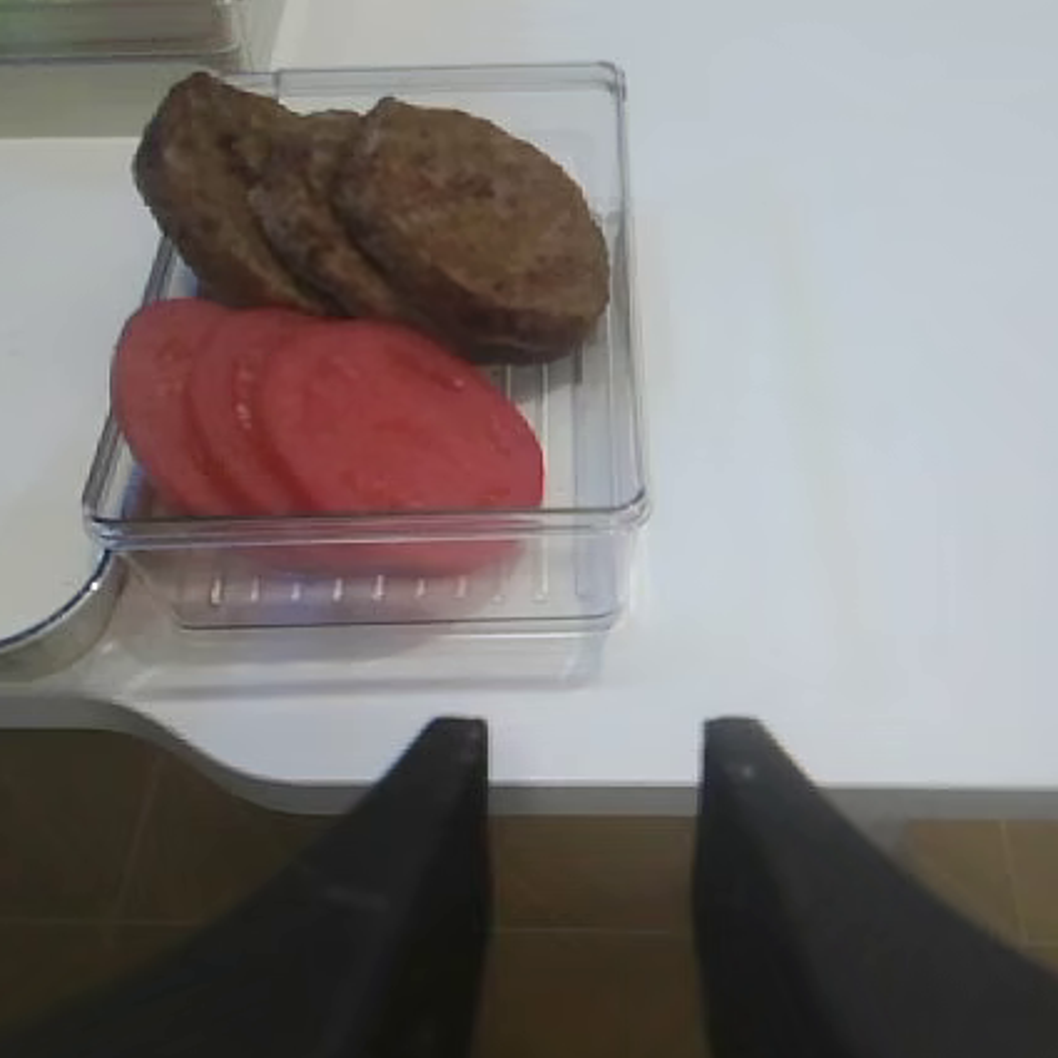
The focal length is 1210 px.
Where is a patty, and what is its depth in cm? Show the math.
Location: (471, 220)
Endpoints: (366, 116), (584, 334)
Apparent size = sqrt((584 - 366)**2 + (334 - 116)**2) = 308 px
Physical size ~ 9.1 cm
Depth = focal length * physical size / apparent size = 1210 * 9.1 / 308 = 35.8 cm
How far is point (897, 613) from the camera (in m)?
0.328
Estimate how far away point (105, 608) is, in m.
0.315
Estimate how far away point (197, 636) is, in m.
0.323
